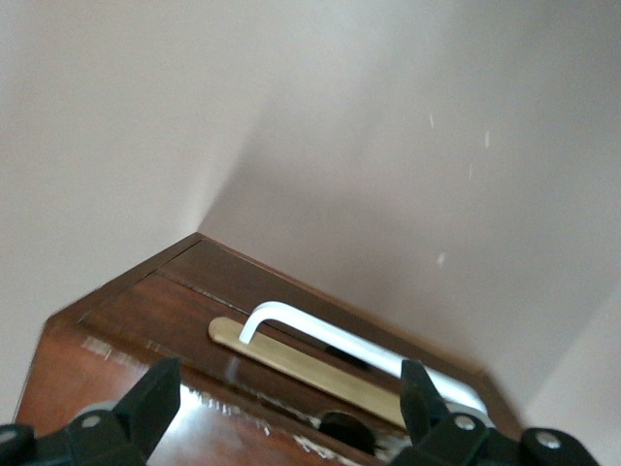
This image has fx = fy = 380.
1. remaining end effector advance to the box @ (126, 320)?
47 millimeters
2. Which way should the end effector shift to line up with the box @ (126, 320), left or right?
left
3. Is my end effector aligned on the drawer @ (291, 357) inside 50 millimeters? Yes or no?
yes
